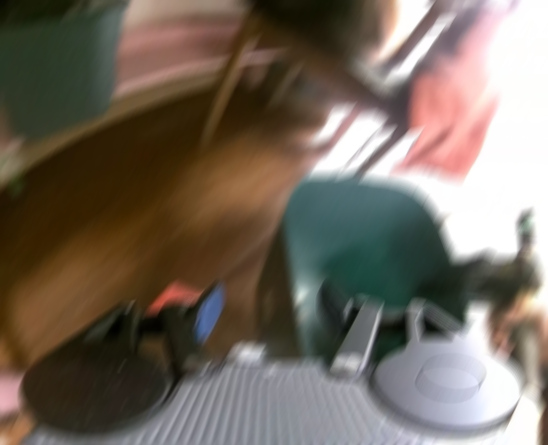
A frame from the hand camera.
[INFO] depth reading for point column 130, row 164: 572 millimeters.
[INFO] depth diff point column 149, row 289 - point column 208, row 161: -204 millimeters.
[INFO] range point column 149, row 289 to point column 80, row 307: 162 millimeters.
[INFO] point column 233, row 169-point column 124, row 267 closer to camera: Point column 124, row 267.
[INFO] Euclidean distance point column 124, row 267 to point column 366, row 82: 589 millimeters.
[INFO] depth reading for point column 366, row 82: 373 millimeters.
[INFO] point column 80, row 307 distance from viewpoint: 382 millimeters.
